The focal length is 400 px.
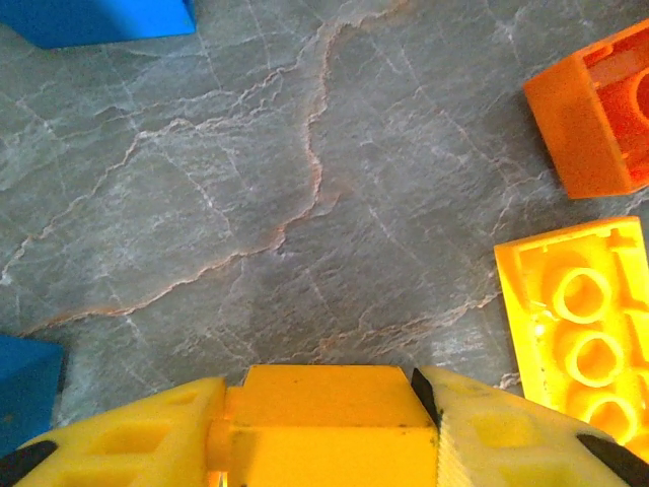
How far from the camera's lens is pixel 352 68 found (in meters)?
0.101

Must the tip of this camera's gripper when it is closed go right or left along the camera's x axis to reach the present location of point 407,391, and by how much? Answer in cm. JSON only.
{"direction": "right", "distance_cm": 1.8}

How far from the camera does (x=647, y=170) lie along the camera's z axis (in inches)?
3.34

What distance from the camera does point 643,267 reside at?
94 millimetres

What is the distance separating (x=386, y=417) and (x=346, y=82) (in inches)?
3.10

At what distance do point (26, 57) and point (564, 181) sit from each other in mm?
136

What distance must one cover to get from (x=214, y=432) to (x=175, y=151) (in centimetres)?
6.6

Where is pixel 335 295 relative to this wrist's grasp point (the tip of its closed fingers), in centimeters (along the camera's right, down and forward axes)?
(0.3, -2.1, 1.0)

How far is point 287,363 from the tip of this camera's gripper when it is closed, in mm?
14

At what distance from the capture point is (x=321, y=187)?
0.102 meters

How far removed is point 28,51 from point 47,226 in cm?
4.3

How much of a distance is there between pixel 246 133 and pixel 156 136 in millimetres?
22

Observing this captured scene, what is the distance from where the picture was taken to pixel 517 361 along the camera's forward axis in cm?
10.1

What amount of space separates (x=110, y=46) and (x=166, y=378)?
8.4cm

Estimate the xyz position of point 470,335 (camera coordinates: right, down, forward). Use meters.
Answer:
(0.040, 0.024, 0.106)

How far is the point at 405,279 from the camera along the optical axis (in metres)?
0.104

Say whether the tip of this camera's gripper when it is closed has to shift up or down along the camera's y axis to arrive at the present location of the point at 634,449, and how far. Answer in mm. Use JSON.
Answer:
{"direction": "down", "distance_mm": 17}

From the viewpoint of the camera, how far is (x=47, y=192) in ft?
0.321

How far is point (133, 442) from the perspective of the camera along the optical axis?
7.0cm

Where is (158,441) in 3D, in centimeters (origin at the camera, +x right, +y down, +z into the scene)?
(-2.9, 3.6, 7.1)

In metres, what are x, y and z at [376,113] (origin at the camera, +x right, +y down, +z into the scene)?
(0.015, -0.034, 0.102)

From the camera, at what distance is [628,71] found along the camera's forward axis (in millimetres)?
87
